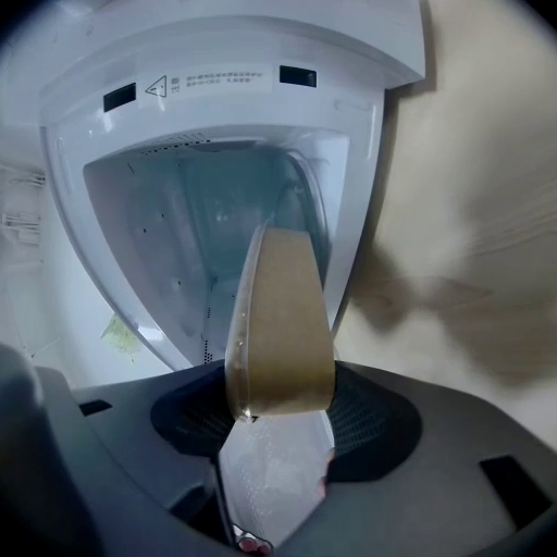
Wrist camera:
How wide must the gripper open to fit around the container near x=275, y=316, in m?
0.055 m
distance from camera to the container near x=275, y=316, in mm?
89 mm
